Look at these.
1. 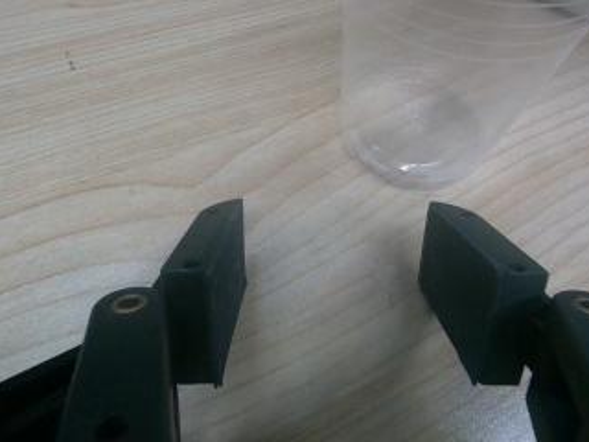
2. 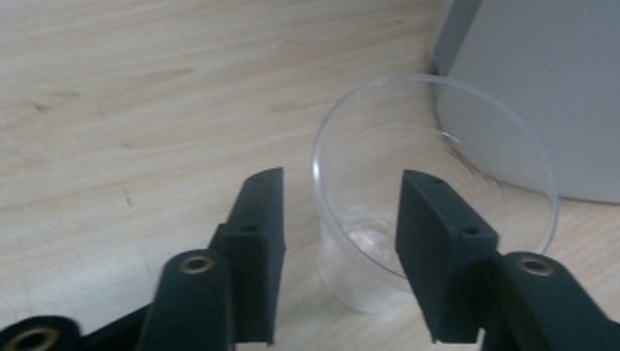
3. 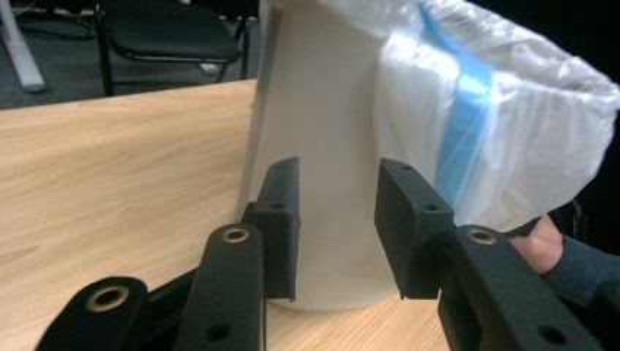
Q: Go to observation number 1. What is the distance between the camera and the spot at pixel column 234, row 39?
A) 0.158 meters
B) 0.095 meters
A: A)
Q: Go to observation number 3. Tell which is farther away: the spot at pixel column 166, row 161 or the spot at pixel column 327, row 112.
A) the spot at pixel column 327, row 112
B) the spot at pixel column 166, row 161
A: B)
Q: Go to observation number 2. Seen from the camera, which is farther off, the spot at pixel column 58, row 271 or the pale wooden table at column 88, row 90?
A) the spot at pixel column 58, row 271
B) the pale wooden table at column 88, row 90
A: B)
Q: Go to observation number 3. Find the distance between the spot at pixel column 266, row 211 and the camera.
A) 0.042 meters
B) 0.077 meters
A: B)
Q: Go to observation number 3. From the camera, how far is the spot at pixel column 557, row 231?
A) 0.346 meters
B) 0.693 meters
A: A)
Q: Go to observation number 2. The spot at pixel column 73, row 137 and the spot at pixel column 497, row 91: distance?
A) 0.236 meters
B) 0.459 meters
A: A)
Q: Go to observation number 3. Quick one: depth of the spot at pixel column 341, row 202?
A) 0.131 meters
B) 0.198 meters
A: B)
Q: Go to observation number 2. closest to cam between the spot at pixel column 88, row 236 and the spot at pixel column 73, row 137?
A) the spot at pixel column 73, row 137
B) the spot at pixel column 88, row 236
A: B)
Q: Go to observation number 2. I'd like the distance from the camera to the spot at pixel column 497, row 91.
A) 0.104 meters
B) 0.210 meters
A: B)
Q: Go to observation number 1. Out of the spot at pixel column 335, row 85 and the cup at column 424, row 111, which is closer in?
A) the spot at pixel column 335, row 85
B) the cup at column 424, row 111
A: B)
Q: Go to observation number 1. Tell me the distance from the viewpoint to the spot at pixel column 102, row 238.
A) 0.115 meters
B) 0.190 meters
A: A)
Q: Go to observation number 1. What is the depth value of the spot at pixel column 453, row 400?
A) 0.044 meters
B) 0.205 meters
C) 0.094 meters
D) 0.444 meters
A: C)
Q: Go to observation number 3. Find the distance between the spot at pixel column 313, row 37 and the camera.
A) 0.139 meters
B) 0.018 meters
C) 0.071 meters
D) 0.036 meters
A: A)
